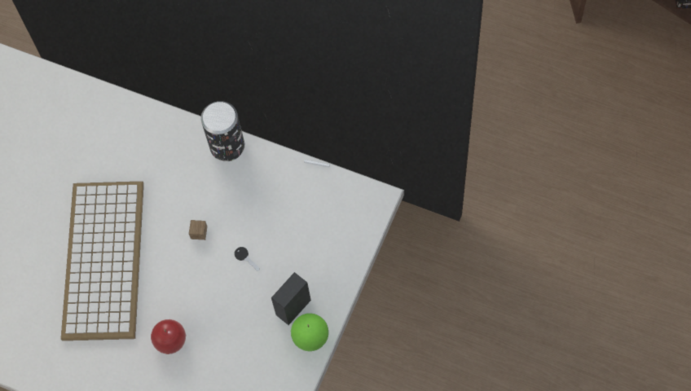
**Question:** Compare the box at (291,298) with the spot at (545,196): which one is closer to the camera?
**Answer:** the box at (291,298)

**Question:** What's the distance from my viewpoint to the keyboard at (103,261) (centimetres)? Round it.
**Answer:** 233 centimeters

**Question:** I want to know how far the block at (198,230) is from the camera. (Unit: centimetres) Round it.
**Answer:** 233 centimeters

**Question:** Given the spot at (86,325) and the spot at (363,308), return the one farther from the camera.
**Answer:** the spot at (363,308)

